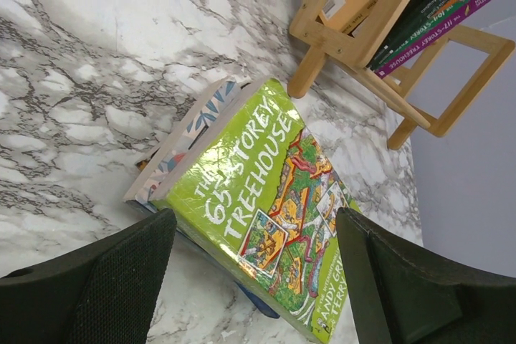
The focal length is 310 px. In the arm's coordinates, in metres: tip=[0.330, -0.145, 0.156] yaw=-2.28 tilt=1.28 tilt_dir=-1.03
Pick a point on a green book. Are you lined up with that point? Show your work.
Green book: at (279, 165)
Going straight down, the gripper lands at: (184, 224)
Offset right in the image ≈ 0.075 m
Offset up in the image ≈ 0.052 m
Image right, in the arm's axes = (cos(yaw), sin(yaw)) = (cos(-2.28), sin(-2.28)) = (-0.651, -0.759)
Image up, in the arm's axes = (-sin(yaw), cos(yaw)) = (0.759, -0.651)
Move = offset right × image right + offset up × image up = 0.075 × (-0.651, -0.759) + 0.052 × (0.759, -0.651) = (-0.009, -0.091) m
New position = tip + move = (0.330, -0.145) + (-0.009, -0.091) = (0.321, -0.236) m
Length of the move = √((-0.009)² + (-0.091)²) = 0.091 m
Lined up (within 0.02 m)? 0.091 ≥ 0.02, so no
